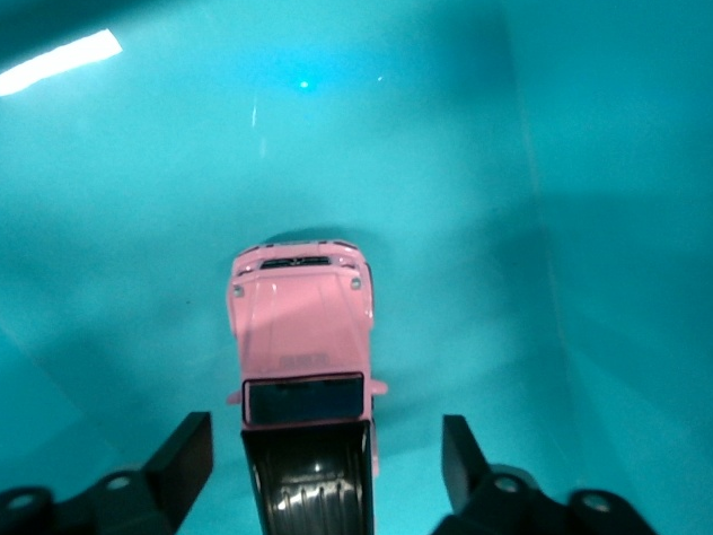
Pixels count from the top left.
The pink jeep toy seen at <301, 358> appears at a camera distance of 151mm.
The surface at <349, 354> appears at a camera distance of 152mm.
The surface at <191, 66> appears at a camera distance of 140mm.
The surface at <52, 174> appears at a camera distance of 150mm.
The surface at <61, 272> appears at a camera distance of 166mm.
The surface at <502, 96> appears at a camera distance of 153mm.
